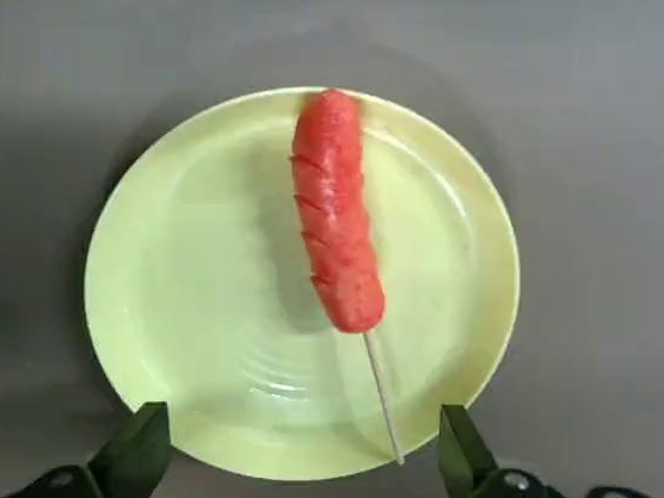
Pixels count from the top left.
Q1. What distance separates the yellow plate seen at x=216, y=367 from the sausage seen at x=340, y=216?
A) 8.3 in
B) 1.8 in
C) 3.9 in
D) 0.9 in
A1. C) 3.9 in

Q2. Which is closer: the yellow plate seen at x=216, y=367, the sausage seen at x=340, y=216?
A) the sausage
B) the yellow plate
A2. A) the sausage

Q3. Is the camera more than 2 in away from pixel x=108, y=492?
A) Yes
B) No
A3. A) Yes

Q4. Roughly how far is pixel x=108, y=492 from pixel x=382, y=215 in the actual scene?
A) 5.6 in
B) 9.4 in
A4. A) 5.6 in

